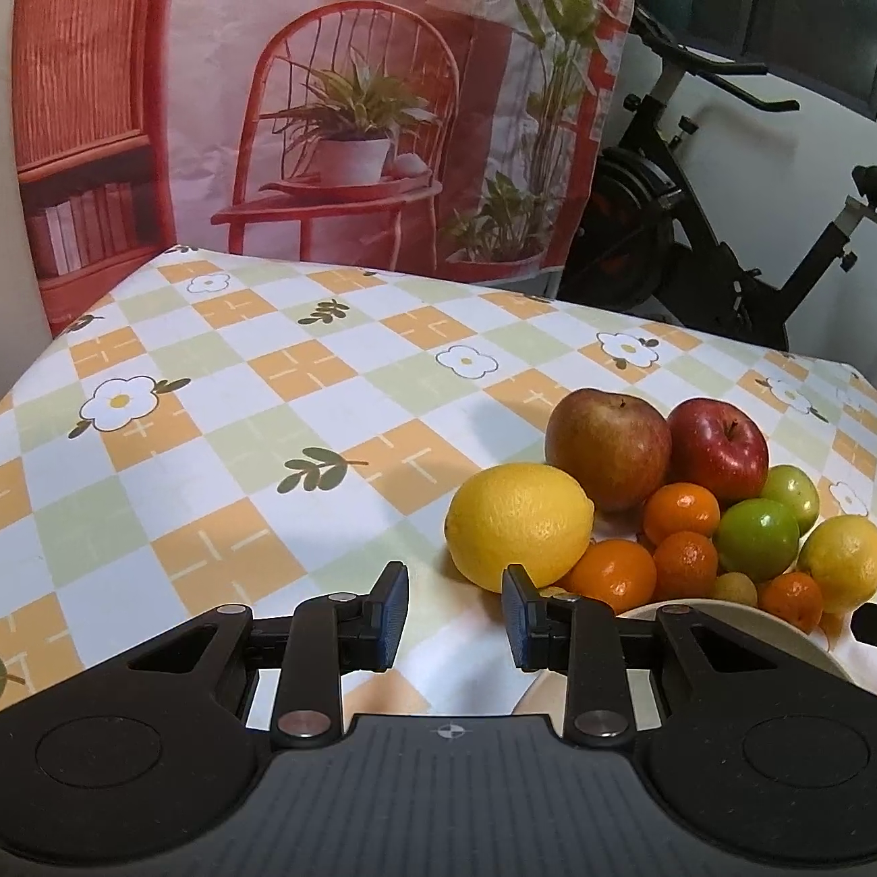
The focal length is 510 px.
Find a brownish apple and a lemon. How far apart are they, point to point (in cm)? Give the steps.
Brownish apple: pixel (610, 440), depth ≈ 23.0 cm
Lemon: pixel (513, 513), depth ≈ 19.2 cm
Gap across the image ≈ 5.9 cm
Depth gap = 23.0 − 19.2 = 3.8 cm
Straight-line distance = √(gap across the image² + depth gap²) = √(5.9² + 3.8²) = 7.0 cm
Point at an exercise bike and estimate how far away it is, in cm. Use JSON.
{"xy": [625, 257], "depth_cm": 127.4}
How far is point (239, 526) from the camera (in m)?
0.22
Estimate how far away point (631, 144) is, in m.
1.12
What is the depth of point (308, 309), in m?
0.38
